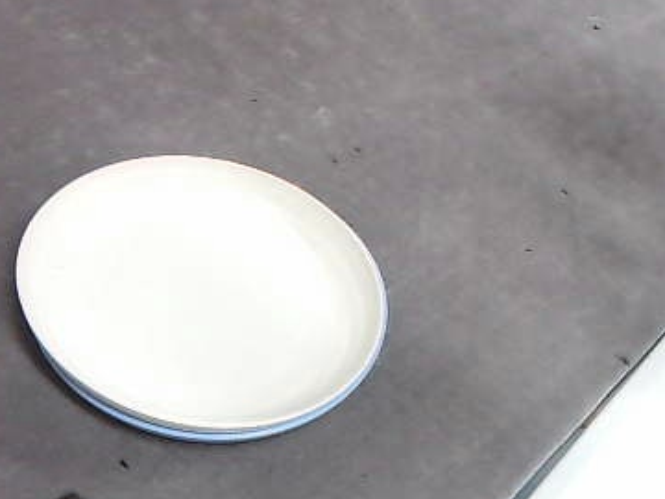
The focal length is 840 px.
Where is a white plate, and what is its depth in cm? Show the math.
Position in the image: (198, 296)
Edges: (19, 297), (385, 297)
Apparent size = 385 - 19 = 366 px
Real size ~ 20.7 cm
Distance = focal length * real size / apparent size = 840 * 20.7 / 366 = 47.5 cm
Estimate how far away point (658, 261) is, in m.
0.632
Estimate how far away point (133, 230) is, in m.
0.516
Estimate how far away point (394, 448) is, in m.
0.475
